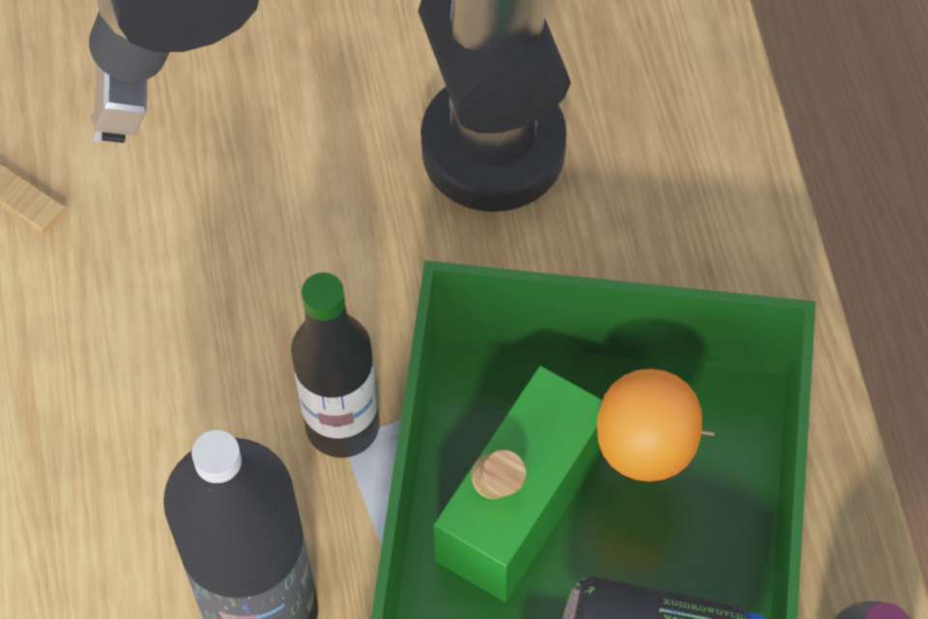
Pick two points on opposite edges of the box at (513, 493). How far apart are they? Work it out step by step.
Physical size ≈ 16.9 cm
Endpoints: (461, 575), (581, 389)
Apparent size = √((581 − 461)² + (575 − 389)²) = 221 px
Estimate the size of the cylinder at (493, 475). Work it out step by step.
Physical size ≈ 4.0 cm
Endpoints: (472, 482), (524, 465)
Apparent size = √((524 − 472)² + (482 − 465)²) = 55 px
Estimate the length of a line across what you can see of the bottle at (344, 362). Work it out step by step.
Physical size ≈ 5.8 cm
Endpoints: (294, 370), (372, 359)
Apparent size = √((372 − 294)² + (370 − 359)²) = 79 px
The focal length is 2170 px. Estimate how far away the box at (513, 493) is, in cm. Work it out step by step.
Depth = focal length × physical size / apparent size = 2170 × 16.9 / 221 = 165.9 cm
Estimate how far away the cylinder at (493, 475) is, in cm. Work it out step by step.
Depth = focal length × physical size / apparent size = 2170 × 4.0 / 55 = 157.8 cm
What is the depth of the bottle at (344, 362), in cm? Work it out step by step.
Depth = focal length × physical size / apparent size = 2170 × 5.8 / 79 = 159.3 cm
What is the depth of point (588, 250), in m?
1.80
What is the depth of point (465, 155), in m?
1.80
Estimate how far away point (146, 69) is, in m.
1.50
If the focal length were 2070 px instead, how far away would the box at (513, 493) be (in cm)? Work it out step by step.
Depth = focal length × physical size / apparent size = 2070 × 16.9 / 221 = 158.3 cm
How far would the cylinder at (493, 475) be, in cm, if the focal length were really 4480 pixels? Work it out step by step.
Depth = focal length × physical size / apparent size = 4480 × 4.0 / 55 = 325.8 cm
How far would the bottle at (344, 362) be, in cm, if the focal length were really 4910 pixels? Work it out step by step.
Depth = focal length × physical size / apparent size = 4910 × 5.8 / 79 = 360.5 cm
